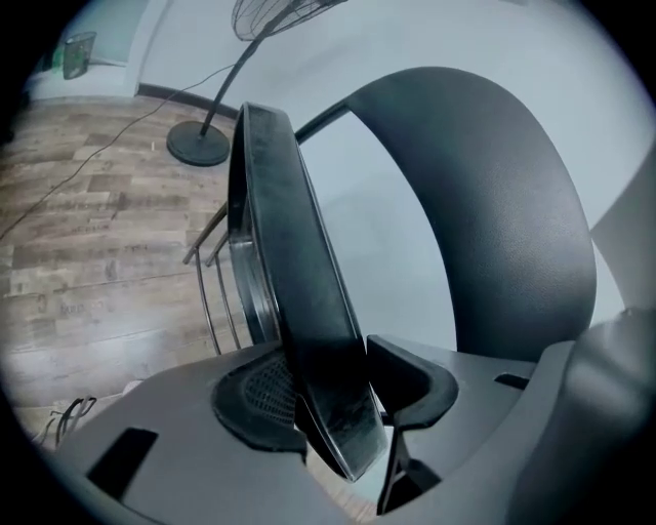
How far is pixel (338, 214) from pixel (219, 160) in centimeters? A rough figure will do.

88

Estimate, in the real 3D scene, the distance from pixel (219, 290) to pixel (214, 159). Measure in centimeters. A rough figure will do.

75

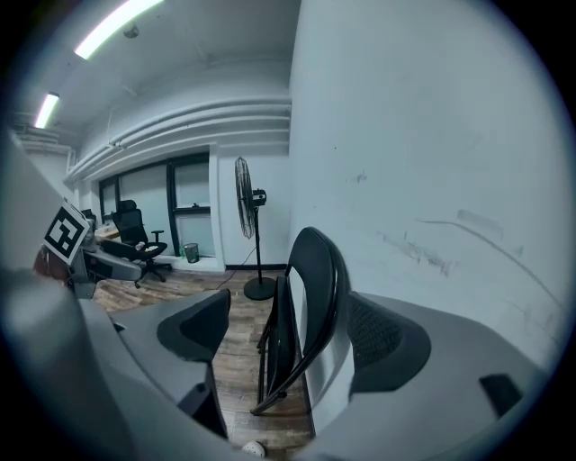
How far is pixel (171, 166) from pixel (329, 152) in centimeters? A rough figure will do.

254

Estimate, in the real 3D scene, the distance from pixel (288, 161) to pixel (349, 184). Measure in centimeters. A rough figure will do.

156

